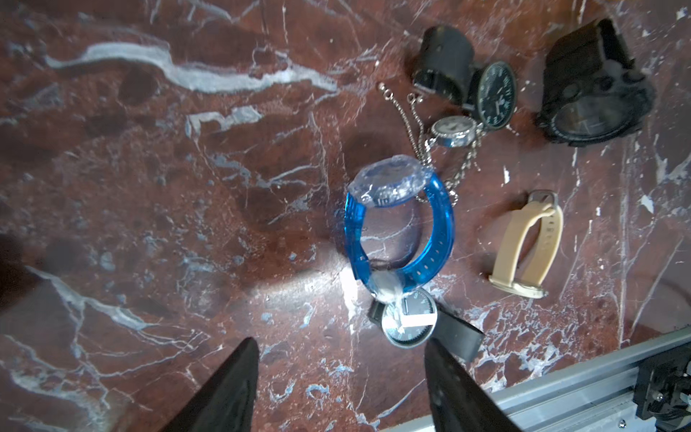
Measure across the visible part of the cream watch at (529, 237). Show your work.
Physical span ≈ 8.2 cm
Edges: (516, 293), (541, 190)
Span in pixels = sqrt((541 - 516)^2 + (293 - 190)^2) = 106 px
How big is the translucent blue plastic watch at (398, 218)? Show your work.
Physical span ≈ 7.5 cm
Edges: (395, 156), (402, 290)
Span in pixels = sqrt((402 - 395)^2 + (290 - 156)^2) = 134 px
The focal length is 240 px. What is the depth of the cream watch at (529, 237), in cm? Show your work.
Depth = focal length * physical span / span in pixels = 240 * 8.2 / 106 = 18.6 cm
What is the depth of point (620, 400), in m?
0.278
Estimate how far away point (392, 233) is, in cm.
16.3
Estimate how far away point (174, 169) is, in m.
0.121
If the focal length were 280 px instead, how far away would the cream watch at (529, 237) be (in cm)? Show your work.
Depth = focal length * physical span / span in pixels = 280 * 8.2 / 106 = 21.7 cm
